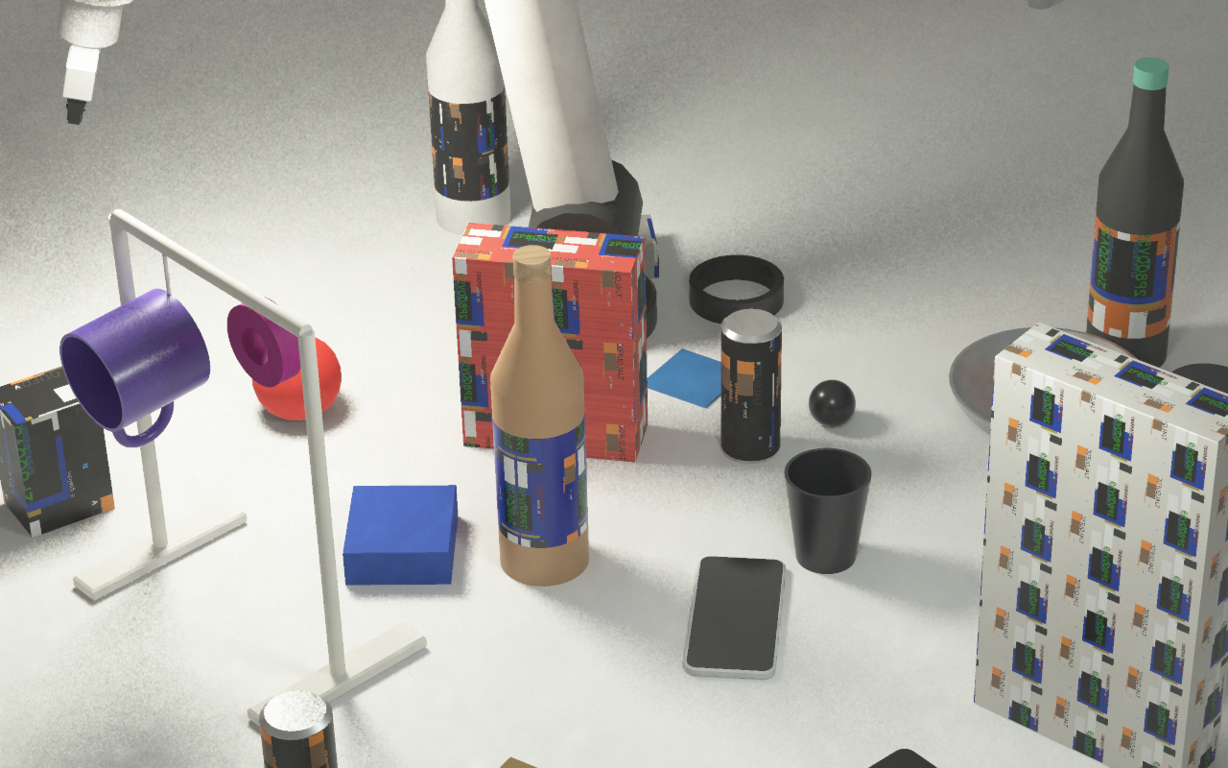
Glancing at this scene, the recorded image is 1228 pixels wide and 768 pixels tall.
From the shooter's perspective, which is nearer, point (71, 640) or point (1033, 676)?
point (1033, 676)

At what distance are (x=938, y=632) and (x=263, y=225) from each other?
3.033 ft

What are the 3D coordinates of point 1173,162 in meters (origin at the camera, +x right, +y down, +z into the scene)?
(0.501, -0.198, 2.573)

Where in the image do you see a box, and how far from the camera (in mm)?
[51,455], 2459 mm

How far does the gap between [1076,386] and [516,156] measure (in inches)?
43.28

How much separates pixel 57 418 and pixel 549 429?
43.6 centimetres

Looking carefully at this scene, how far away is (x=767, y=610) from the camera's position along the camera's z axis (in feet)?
7.77

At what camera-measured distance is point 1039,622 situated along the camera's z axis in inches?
86.22

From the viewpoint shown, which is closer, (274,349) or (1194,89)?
(274,349)

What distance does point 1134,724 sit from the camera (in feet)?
7.13

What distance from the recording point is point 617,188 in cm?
268.1

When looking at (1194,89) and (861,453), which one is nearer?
(861,453)

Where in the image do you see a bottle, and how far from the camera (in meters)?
(1138, 227), 2.580 meters

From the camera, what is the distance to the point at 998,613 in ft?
7.27

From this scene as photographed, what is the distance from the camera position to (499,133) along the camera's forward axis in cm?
286.0

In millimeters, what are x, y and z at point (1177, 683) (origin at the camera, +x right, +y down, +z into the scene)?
(416, 221, 2125)

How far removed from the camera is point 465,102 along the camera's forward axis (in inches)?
111.07

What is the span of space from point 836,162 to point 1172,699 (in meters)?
1.01

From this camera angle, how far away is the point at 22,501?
247.8cm
